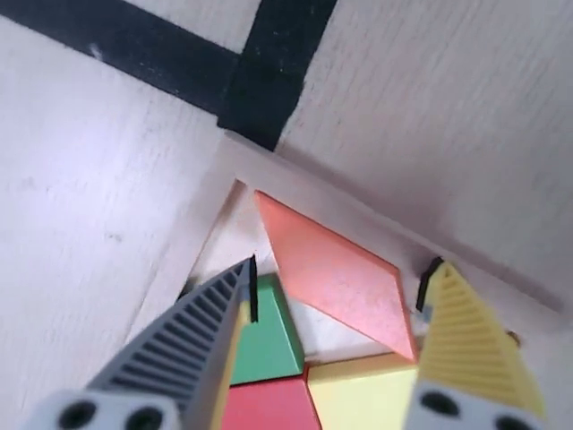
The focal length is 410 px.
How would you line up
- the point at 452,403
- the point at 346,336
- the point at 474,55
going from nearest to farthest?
the point at 452,403, the point at 474,55, the point at 346,336

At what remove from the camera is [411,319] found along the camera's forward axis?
5.23 inches

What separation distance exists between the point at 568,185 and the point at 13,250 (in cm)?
18.3

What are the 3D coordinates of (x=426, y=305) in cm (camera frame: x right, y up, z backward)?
(4.2, -2.7, -11.6)

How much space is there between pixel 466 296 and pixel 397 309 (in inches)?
1.03

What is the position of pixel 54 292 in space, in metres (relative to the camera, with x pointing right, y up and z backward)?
(-0.083, -0.031, -0.152)

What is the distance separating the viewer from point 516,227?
12.2cm

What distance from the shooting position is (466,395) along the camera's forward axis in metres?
0.075

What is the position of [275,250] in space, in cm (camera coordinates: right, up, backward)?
(0.0, -1.3, -12.6)

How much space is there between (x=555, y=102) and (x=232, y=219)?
0.098m

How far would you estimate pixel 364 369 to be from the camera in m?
0.137

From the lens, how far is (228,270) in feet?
0.379

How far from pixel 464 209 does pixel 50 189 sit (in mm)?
133

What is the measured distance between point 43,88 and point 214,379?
10.2cm

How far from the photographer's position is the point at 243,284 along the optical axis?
112 mm

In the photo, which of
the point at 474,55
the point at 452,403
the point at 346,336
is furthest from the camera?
the point at 346,336

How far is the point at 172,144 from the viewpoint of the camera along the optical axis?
127mm

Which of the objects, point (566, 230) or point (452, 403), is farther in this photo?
point (566, 230)

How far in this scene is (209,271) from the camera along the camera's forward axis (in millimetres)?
139

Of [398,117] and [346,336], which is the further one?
[346,336]

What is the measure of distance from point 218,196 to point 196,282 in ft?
0.109

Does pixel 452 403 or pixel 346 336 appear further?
pixel 346 336

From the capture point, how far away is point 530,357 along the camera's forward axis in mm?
132
